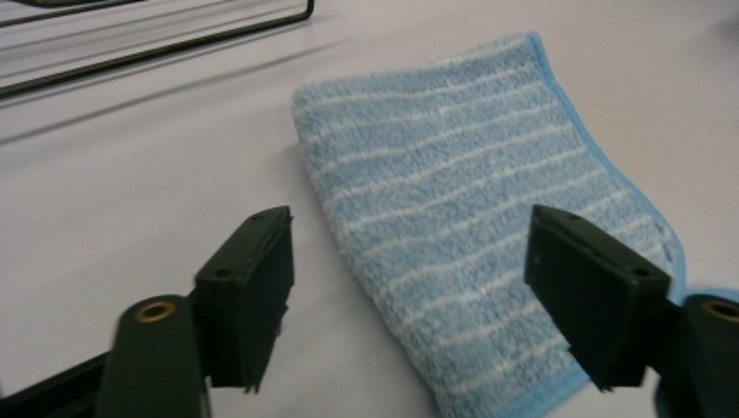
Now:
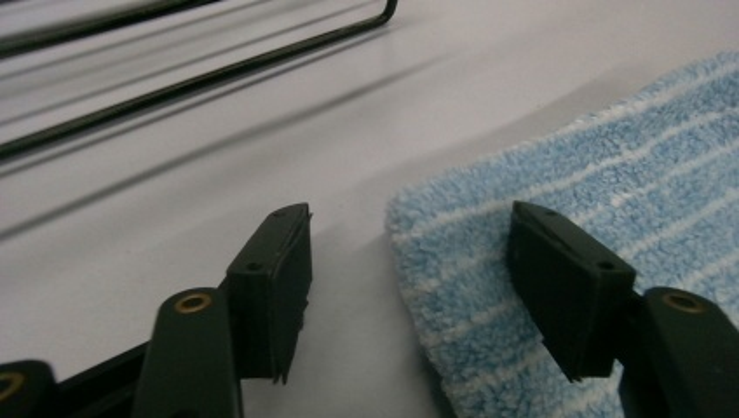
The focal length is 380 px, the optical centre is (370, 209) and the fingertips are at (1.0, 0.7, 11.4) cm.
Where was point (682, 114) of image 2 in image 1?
[490, 68]
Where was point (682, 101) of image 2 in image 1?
[489, 60]
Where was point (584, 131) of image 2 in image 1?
[424, 70]
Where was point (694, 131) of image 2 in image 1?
[499, 80]
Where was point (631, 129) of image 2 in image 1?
[455, 73]
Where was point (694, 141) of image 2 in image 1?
[498, 85]
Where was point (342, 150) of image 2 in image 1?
[271, 92]
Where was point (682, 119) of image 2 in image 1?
[491, 71]
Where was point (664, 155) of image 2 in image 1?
[477, 91]
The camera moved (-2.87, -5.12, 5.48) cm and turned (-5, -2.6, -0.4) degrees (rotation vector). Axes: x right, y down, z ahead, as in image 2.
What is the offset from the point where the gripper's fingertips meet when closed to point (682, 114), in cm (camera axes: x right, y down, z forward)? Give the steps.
Match in image 1: (490, 68)
Lens distortion: small
With the camera's turn undone = (490, 68) rotated by (5, 2.6, 0.4) degrees = (515, 27)
Shift in x = 515 − 682 = -167 px
Pixels from centre = 515 − 370 = 145 px
Depth = (focal length × move right − pixels from centre × move ahead) / shift = (380 × (-2.87) − 145 × 5.48) / (-167) = (-1090.6 − 794.6) / (-167) = -1885.2 / (-167) = 11.3 cm
Right of the camera = (x − centre x) × depth / focal length = (682 − 370) × 11.3 / 380 = 9.3 cm
Down from the camera = (y − centre y) × depth / focal length = (114 − 209) × 11.3 / 380 = -2.8 cm
From the fingertips = (right, down, depth) − fingertips = (9.3, -2.8, 11.3) − (1.0, 0.7, 11.4) = (8.3, -3.5, -0.1) cm
Would the fingertips close on that exact spot? no
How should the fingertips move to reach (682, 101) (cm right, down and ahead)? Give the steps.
Match in image 1: (489, 60)
Lens distortion: small
With the camera's turn undone = (489, 60) rotated by (5, 2.6, 0.4) degrees = (515, 18)
Shift in x = 515 − 682 = -167 px
Pixels from centre = 515 − 370 = 145 px
Depth = (focal length × move right − pixels from centre × move ahead) / shift = (380 × (-2.87) − 145 × 5.48) / (-167) = (-1090.6 − 794.6) / (-167) = -1885.2 / (-167) = 11.3 cm
Right of the camera = (x − centre x) × depth / focal length = (682 − 370) × 11.3 / 380 = 9.3 cm
Down from the camera = (y − centre y) × depth / focal length = (101 − 209) × 11.3 / 380 = -3.2 cm
From the fingertips = (right, down, depth) − fingertips = (9.3, -3.2, 11.3) − (1.0, 0.7, 11.4) = (8.3, -3.9, -0.1) cm
Would the fingertips close on that exact spot? no
